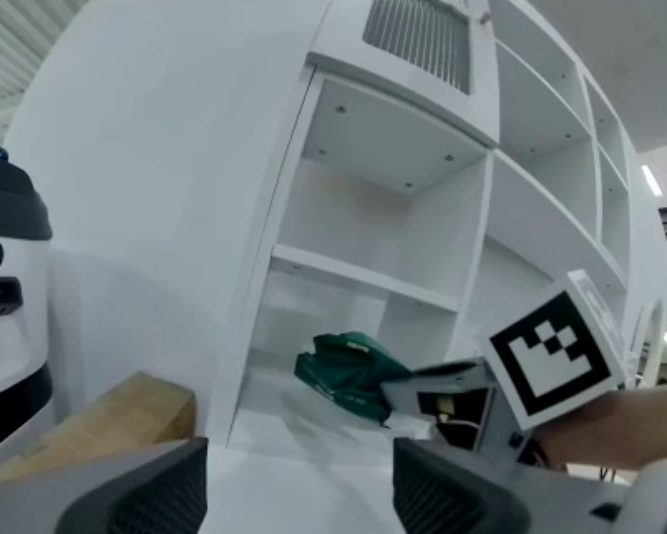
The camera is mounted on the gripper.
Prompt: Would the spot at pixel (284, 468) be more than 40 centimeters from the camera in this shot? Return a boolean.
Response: false

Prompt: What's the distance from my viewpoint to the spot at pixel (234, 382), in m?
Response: about 0.246 meters

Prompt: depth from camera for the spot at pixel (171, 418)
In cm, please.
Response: about 34.7 centimeters

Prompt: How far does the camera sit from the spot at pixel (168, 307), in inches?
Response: about 20.3 inches

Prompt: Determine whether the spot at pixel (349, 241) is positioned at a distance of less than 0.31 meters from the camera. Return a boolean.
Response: false

